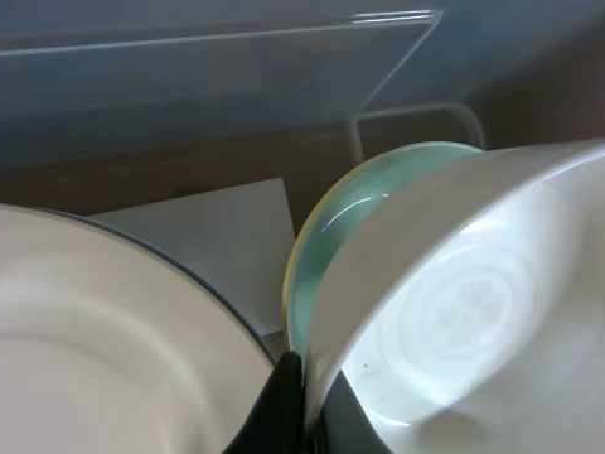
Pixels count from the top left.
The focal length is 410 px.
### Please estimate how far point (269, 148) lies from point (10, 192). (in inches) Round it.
4in

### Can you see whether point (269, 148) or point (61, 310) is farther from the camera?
Point (269, 148)

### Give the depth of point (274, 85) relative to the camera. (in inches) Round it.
8in

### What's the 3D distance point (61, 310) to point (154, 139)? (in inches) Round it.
3in

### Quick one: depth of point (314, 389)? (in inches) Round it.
3in

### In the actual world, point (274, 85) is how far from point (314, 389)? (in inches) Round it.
6in

